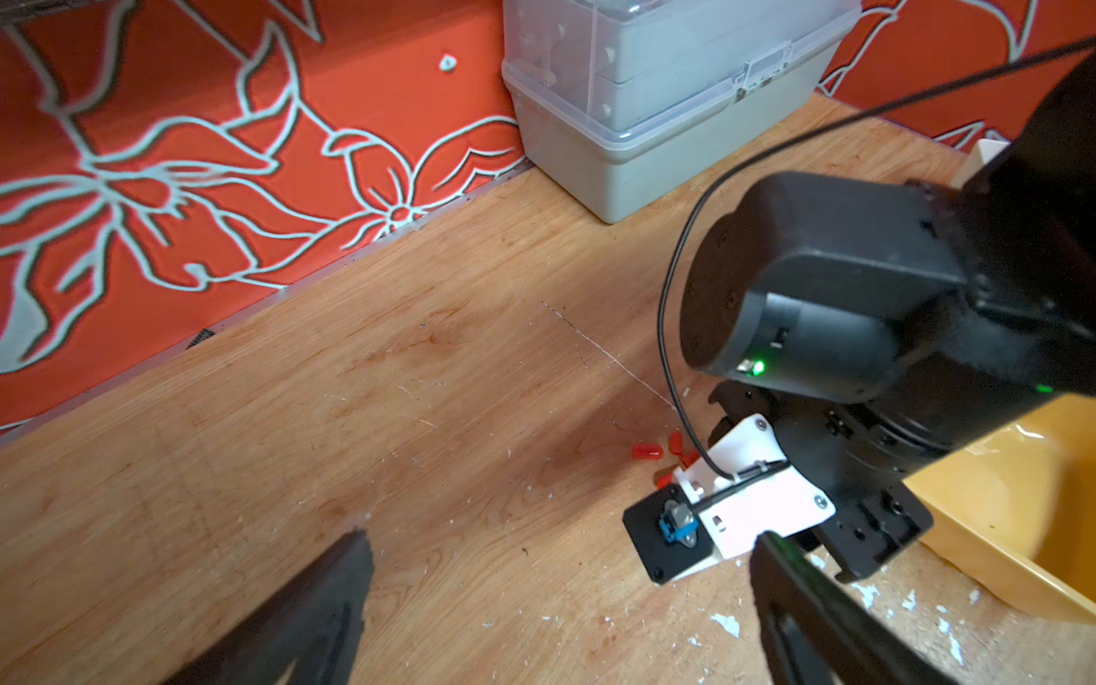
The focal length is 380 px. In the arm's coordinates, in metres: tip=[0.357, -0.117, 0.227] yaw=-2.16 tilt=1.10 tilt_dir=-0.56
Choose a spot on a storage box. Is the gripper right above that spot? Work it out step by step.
Storage box: pixel (645, 87)
Spot straight below the gripper: (571, 601)
Offset right in the picture ≈ 0.080 m
Offset up in the picture ≈ 0.357 m
Picture right, in the arm's axes = (cos(yaw), sin(yaw)) = (cos(-2.16), sin(-2.16)) = (-0.556, -0.831)
Picture up, in the arm's axes = (-sin(yaw), cos(yaw)) = (0.831, -0.556)
Move = offset right × picture right + offset up × picture up = 0.080 × (-0.556, -0.831) + 0.357 × (0.831, -0.556) = (0.252, -0.265) m
New position = tip + move = (0.357, -0.117) + (0.252, -0.265) = (0.609, -0.382) m
Distance to move = √(0.252² + (-0.265)²) = 0.366 m
Lined up (within 0.02 m)? 0.366 ≥ 0.02, so no
